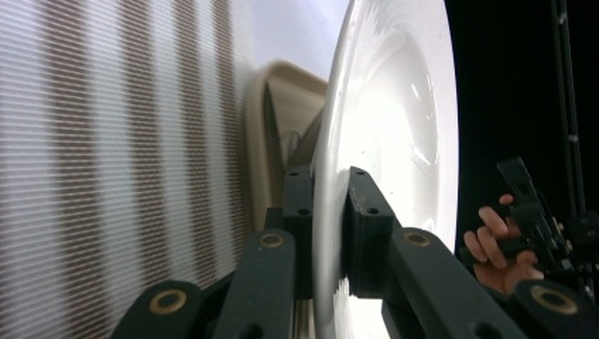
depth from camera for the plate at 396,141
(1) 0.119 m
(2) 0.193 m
(2) 0.193 m
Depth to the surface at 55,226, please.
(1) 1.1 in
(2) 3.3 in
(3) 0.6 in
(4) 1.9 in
(2) 3.3 in
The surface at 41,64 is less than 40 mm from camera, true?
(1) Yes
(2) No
(2) No
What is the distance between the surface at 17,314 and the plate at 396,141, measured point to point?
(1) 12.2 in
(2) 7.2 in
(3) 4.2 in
(2) 7.2 in
